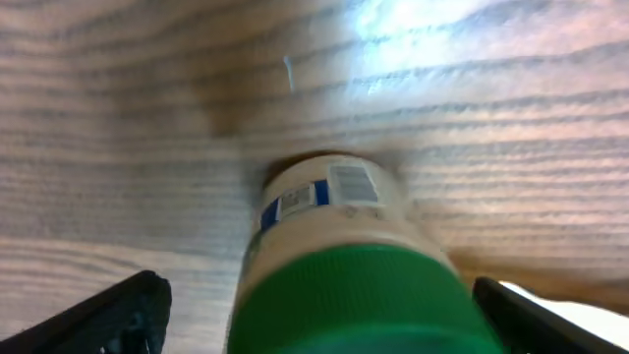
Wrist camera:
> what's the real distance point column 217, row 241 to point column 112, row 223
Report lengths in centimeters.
4.7cm.
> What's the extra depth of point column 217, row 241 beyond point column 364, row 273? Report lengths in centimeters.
8.0cm.
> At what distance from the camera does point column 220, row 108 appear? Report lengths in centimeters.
12.2cm.
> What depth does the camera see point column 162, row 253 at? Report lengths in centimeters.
14.9cm.
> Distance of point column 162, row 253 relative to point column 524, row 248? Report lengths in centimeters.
17.2cm.
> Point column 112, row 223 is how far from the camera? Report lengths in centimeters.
14.2cm.
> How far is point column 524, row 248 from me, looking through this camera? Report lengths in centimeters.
15.1cm.
